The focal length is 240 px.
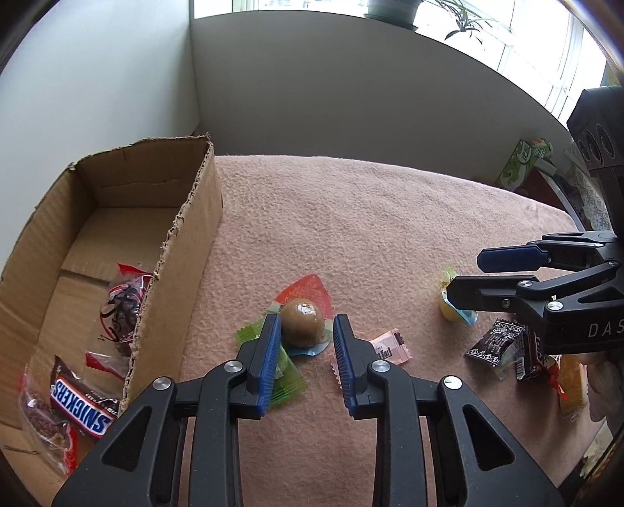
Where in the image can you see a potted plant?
(394,9)

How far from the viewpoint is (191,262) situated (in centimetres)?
11.8

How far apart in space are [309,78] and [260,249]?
1.775 ft

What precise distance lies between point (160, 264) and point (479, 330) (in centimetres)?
20.2

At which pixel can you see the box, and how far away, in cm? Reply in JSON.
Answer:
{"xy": [203, 218], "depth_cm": 12.9}

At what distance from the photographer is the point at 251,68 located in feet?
1.436

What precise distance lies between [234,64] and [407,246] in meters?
0.586

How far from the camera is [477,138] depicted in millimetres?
587

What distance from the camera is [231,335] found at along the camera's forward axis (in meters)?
0.129

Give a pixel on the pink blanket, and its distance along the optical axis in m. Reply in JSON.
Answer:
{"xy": [371, 218], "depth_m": 0.190}

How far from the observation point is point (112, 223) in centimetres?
16.1

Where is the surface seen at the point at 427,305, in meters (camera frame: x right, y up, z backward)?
(0.083, -0.032, -0.150)

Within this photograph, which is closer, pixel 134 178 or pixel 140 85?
pixel 134 178

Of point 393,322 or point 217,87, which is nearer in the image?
point 393,322

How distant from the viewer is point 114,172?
0.483 feet

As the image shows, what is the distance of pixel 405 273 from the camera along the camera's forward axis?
6.42 inches

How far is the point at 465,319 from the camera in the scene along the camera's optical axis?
125mm

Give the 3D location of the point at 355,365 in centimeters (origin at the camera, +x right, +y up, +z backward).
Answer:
(1.7, -3.8, -8.0)

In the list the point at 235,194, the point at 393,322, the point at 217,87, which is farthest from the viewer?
the point at 217,87

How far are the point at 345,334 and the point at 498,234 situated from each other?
22.5cm
